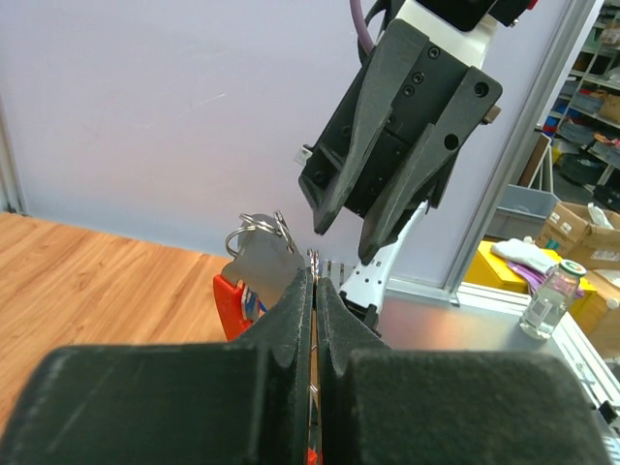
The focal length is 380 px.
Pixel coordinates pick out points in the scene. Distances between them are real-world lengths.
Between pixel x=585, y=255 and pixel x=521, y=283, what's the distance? Looks like 49.1 cm.
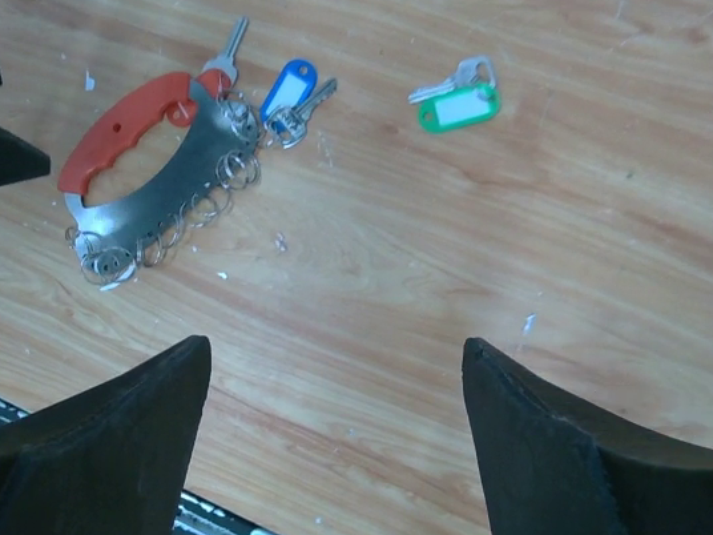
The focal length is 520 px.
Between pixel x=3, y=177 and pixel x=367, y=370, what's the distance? Looks like 22.2 cm.
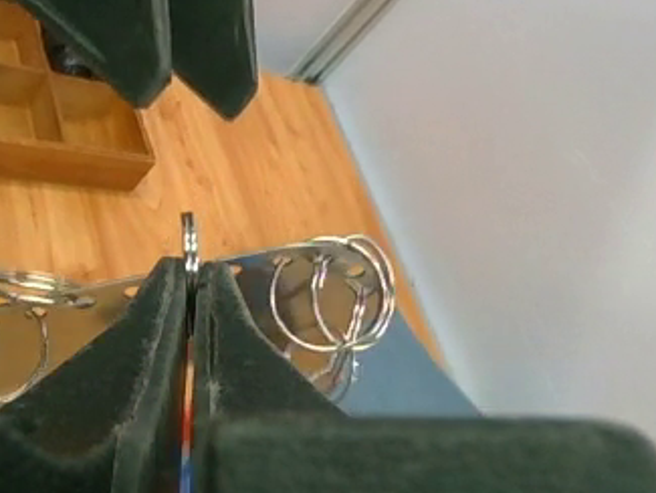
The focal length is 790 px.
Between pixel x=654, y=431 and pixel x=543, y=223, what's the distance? Looks like 22.2 cm.
